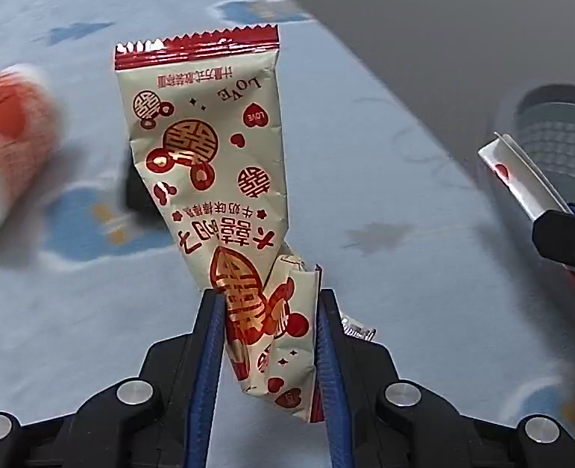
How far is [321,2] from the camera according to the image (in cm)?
100.3

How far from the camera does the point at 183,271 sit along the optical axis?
0.197 m

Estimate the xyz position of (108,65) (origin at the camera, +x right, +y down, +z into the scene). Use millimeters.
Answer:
(-124, -116, 286)

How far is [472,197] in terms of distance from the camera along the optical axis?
242 mm

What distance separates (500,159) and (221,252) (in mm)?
121

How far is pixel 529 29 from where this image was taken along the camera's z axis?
1.755 feet

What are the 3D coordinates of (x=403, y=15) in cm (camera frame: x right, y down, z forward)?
(22.1, -40.3, 76.9)

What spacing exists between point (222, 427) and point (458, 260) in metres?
0.135

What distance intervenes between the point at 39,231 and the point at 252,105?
0.142 meters

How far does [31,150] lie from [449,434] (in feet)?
0.675

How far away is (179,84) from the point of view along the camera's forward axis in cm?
11.7

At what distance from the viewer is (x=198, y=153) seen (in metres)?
0.124

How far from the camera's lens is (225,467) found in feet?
0.492

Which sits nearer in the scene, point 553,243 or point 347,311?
point 553,243

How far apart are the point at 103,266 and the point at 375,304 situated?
0.122 metres

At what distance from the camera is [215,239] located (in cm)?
12.7

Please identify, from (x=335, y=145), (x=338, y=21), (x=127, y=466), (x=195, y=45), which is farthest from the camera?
(x=338, y=21)

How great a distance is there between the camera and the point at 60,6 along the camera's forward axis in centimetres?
34.0

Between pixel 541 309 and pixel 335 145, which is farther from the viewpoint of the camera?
pixel 335 145

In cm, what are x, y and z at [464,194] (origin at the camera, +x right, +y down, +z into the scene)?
(9.9, -2.1, 24.3)

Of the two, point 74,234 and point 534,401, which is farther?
point 74,234

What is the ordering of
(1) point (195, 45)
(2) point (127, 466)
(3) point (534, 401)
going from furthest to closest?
1. (3) point (534, 401)
2. (1) point (195, 45)
3. (2) point (127, 466)

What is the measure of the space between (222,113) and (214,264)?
4.2 cm
